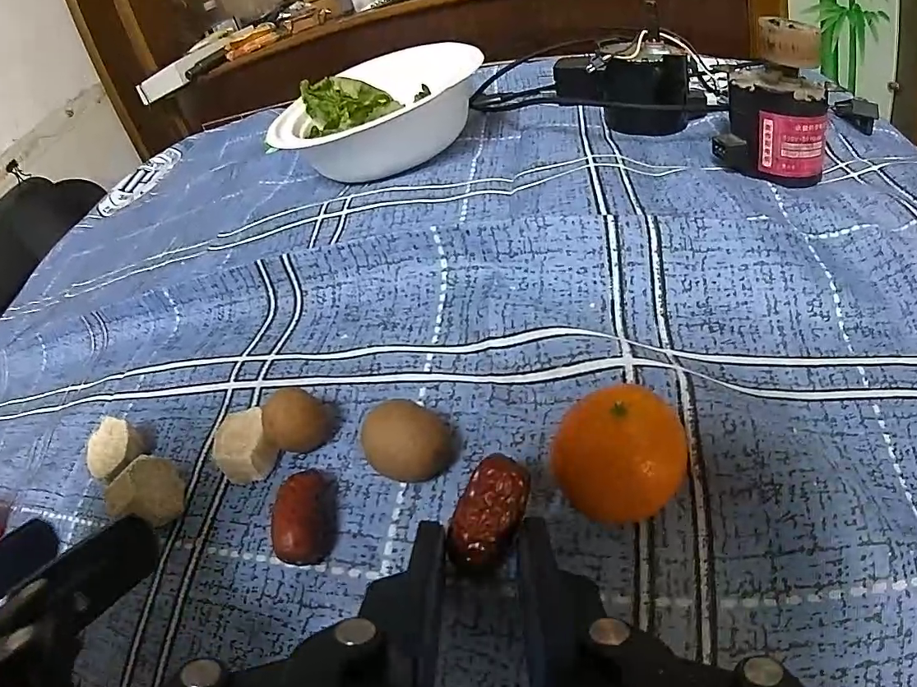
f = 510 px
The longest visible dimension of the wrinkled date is 3 cm.
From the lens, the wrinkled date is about 11 cm away.
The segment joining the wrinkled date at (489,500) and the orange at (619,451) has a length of 3 cm.
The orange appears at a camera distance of 10 cm.
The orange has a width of 3 cm.
